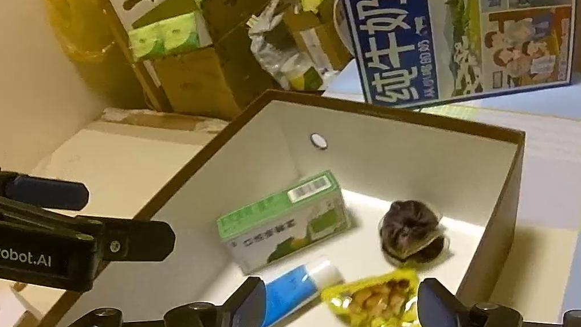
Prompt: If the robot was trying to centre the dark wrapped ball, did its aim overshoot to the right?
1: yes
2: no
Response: 2

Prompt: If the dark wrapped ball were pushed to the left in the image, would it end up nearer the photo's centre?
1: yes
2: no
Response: 1

